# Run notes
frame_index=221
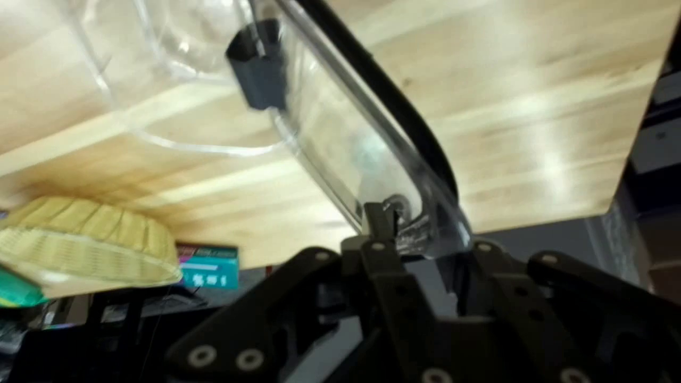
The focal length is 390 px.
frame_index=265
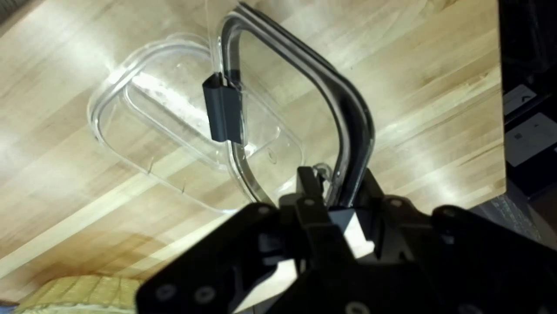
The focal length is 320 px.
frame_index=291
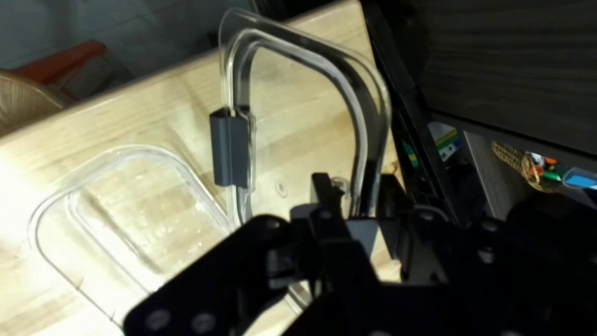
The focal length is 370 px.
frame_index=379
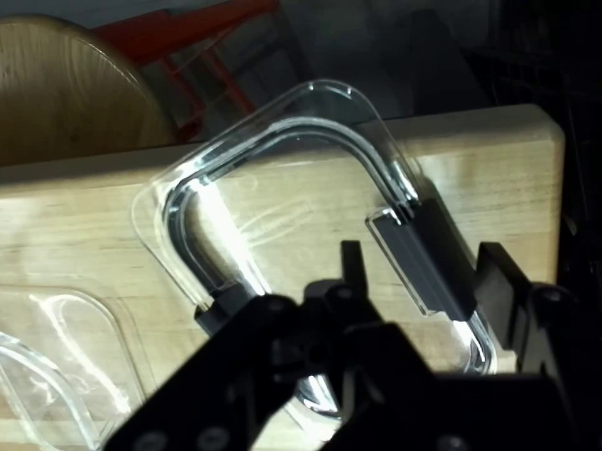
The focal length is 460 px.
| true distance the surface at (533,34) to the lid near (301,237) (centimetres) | 98 |
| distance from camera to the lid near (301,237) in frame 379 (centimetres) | 23 |
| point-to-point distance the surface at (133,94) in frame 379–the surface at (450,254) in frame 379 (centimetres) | 48 |
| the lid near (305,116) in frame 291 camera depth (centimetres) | 36 |
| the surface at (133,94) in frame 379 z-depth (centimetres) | 56 |
